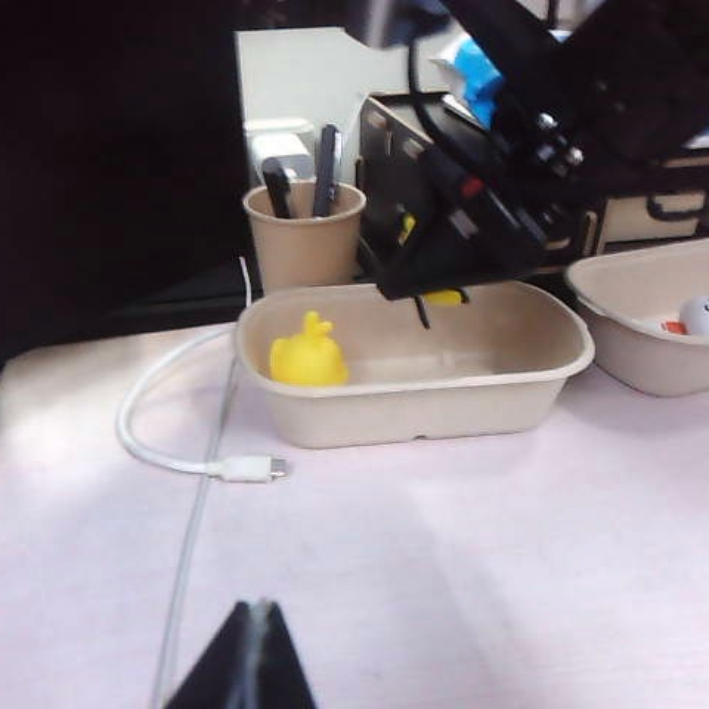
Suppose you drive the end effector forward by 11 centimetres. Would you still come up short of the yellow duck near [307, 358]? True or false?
True

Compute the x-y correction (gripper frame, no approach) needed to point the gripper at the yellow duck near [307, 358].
0.2 centimetres left, then 8.5 centimetres down

